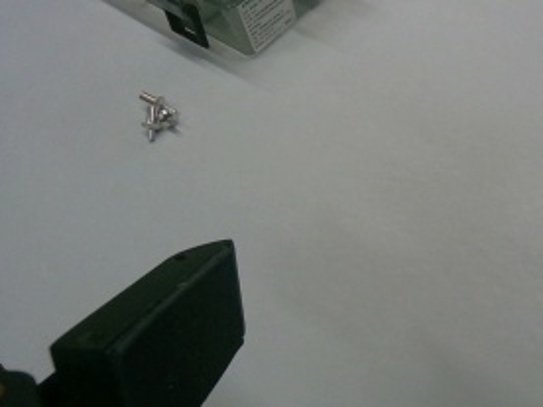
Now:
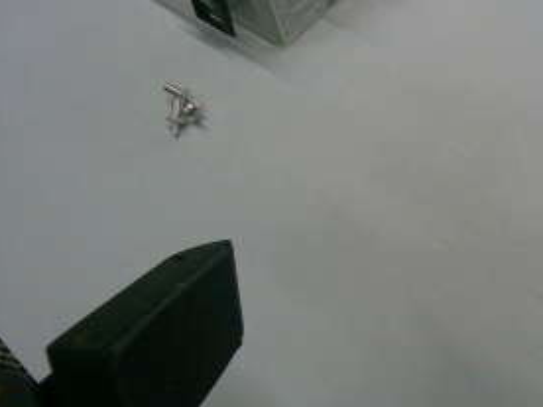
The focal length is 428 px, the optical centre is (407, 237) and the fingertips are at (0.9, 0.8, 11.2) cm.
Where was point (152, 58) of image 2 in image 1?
[129, 69]
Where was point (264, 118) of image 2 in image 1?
[236, 123]
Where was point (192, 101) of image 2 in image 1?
[167, 108]
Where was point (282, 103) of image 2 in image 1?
[254, 108]
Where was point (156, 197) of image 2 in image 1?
[132, 199]
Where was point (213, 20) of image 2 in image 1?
[187, 33]
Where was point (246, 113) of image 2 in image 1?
[219, 118]
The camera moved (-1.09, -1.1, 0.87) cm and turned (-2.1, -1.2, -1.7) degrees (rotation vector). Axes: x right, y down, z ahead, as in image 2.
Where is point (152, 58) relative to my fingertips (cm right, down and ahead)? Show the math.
In image 1: (129, 69)
Lens distortion: small
With the camera's turn undone = (129, 69) rotated by (2.1, 1.2, 1.7) degrees = (143, 45)
Shift in y = 45 - 58 = -13 px
Pixels from centre = 45 - 237 = -192 px
Depth = (focal length * move down - pixels from centre * move ahead) / shift = (428 * (-1.1) - (-192) * 0.87) / (-13) = (-470.8 - (-167.04)) / (-13) = -303.76 / (-13) = 23.4 cm
Right of the camera: about -14.1 cm
Down from the camera: about -9.9 cm
From the fingertips = (right, down, depth) - fingertips = (-14.1, -9.9, 23.4) - (0.9, 0.8, 11.2) = (-15.0, -10.7, 12.2) cm
Between the fingers? no
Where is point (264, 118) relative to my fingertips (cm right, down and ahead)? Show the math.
In image 1: (236, 123)
Lens distortion: small
With the camera's turn undone = (236, 123) rotated by (2.1, 1.2, 1.7) degrees = (248, 102)
Shift in x = 248 - 264 = -16 px
Pixels from centre = 248 - 407 = -159 px
Depth = (focal length * move right - pixels from centre * move ahead) / shift = (428 * (-1.09) - (-159) * 0.87) / (-16) = (-466.52 - (-138.33)) / (-16) = -328.19 / (-16) = 20.5 cm
Right of the camera = (x - centre x) * depth / focal length = (264 - 407) * 20.5 / 428 = -6.8 cm
Down from the camera = (y - centre y) * depth / focal length = (118 - 237) * 20.5 / 428 = -5.7 cm
From the fingertips = (right, down, depth) - fingertips = (-6.8, -5.7, 20.5) - (0.9, 0.8, 11.2) = (-7.7, -6.5, 9.3) cm
Between the fingers? no
